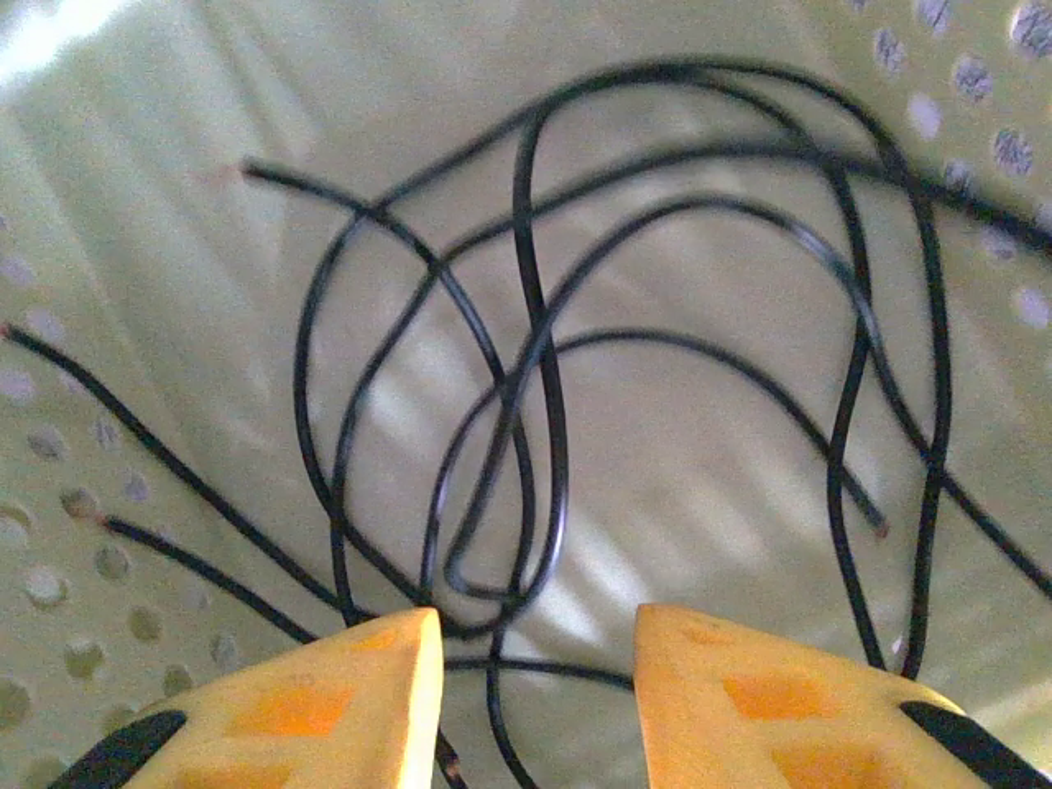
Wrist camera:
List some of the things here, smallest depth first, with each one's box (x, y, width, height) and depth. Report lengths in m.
- black cable: [99, 516, 218, 128]; 0.152 m
- black cable: [445, 656, 188, 36]; 0.161 m

